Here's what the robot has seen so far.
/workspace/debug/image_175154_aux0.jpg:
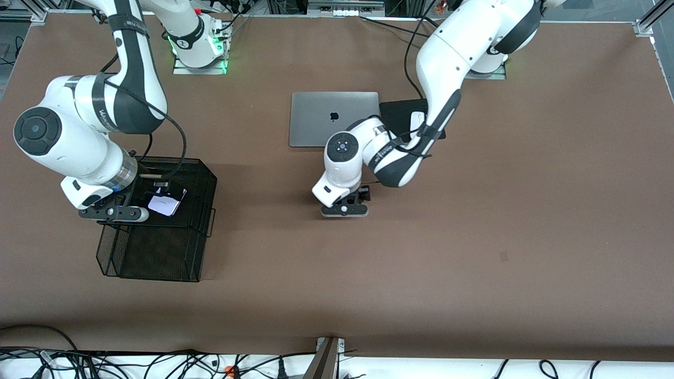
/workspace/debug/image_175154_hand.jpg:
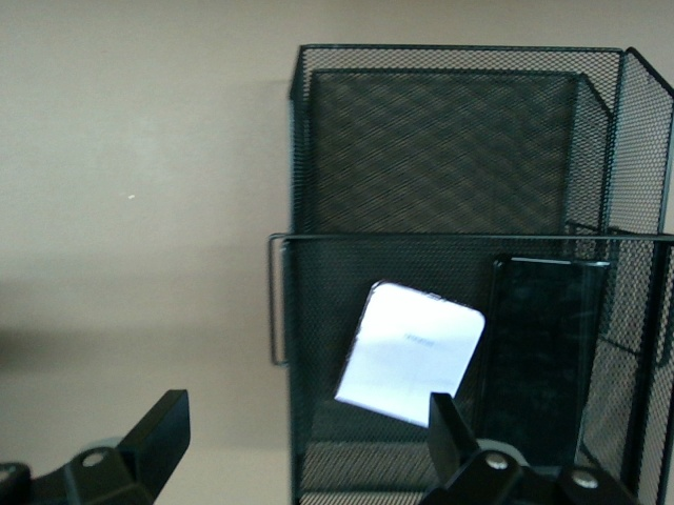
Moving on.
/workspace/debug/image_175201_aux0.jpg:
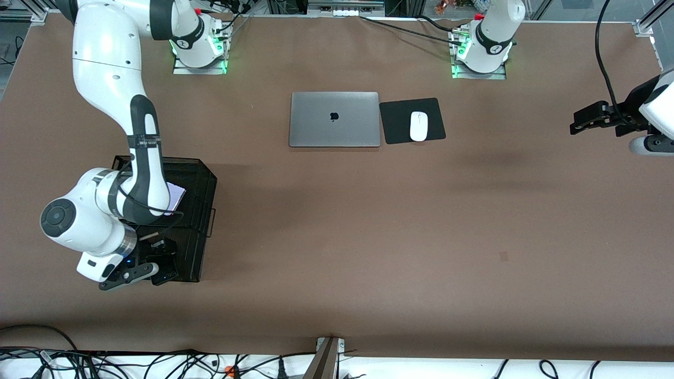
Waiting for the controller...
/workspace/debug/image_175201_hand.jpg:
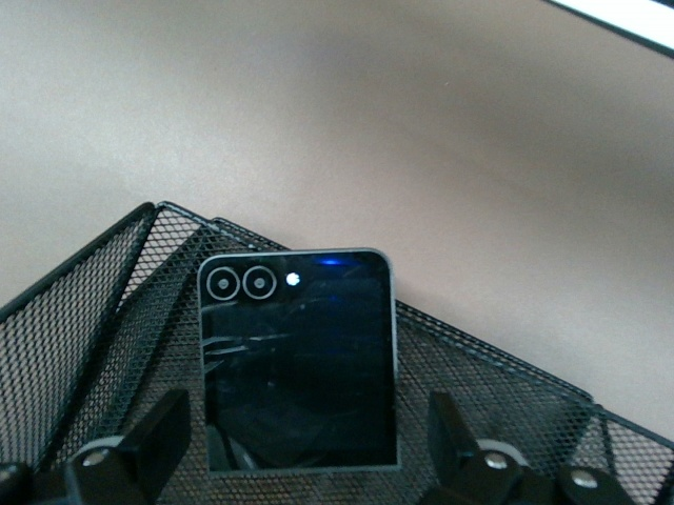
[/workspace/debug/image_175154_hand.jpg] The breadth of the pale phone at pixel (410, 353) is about 8 centimetres.
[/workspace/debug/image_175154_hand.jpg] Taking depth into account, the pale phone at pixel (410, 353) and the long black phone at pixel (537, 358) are 8 centimetres apart.
